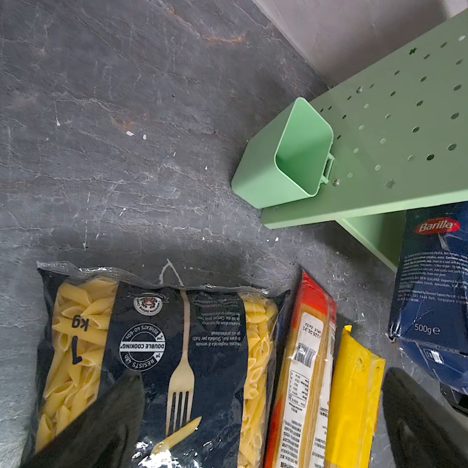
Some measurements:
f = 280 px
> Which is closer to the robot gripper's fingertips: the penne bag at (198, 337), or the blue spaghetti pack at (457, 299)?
the penne bag
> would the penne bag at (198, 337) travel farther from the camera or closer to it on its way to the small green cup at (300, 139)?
farther
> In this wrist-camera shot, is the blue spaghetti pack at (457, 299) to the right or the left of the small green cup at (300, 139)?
right
